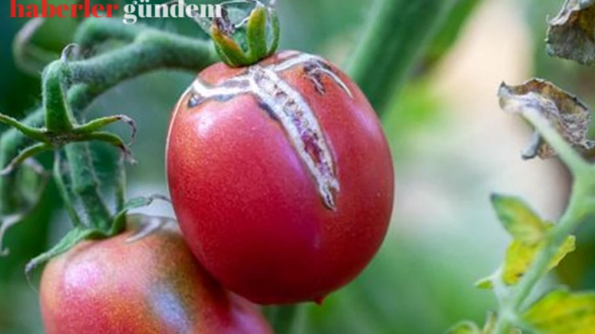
Prompt: width of the second tomato at column 280, row 177, in m?
Response: ~0.053m.

Prompt: Can you tell how far the second tomato at column 280, row 177 is from the camera, in m?
Response: ~0.480m.

